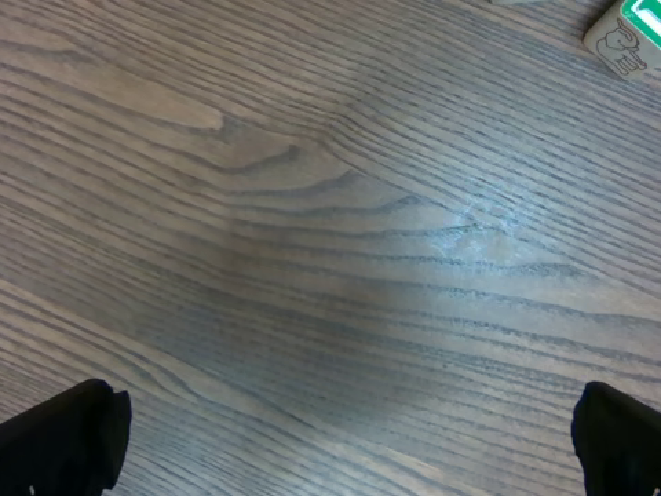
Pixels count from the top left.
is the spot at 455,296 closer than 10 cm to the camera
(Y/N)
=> N
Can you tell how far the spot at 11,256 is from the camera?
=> 22.8 cm
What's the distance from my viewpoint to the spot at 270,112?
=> 21.7 cm
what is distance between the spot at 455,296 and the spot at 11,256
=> 22.5 cm
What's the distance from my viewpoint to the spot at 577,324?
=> 21.3 cm
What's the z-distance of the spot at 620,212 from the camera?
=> 21.0 cm
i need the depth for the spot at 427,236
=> 21.6 cm
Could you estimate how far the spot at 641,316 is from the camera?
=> 21.1 cm
